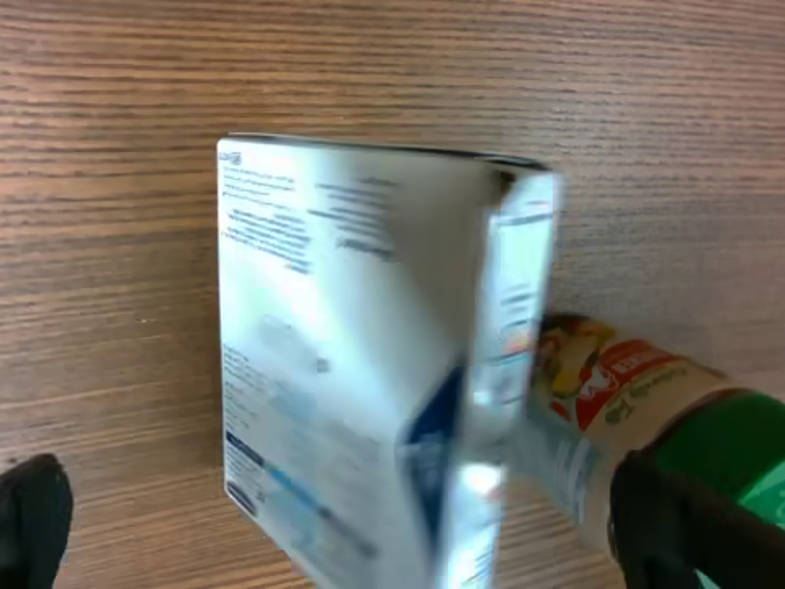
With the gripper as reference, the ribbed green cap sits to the right.
